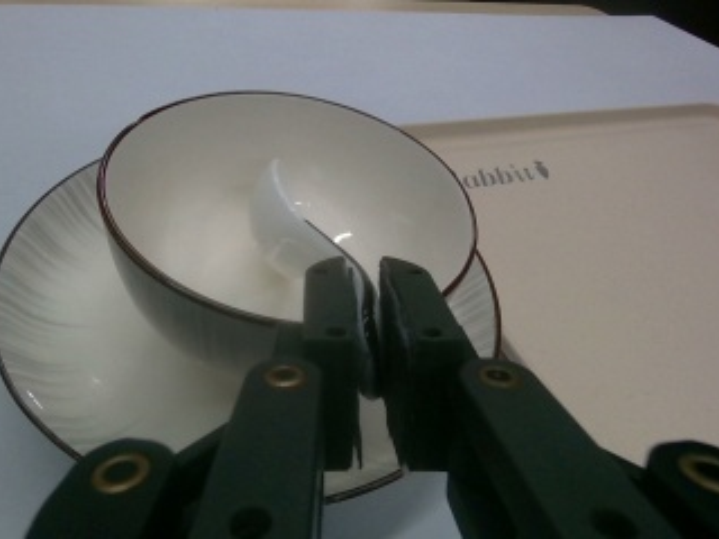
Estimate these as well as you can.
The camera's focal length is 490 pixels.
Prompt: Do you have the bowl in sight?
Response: Yes.

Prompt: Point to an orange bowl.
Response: Can't see any orange bowl.

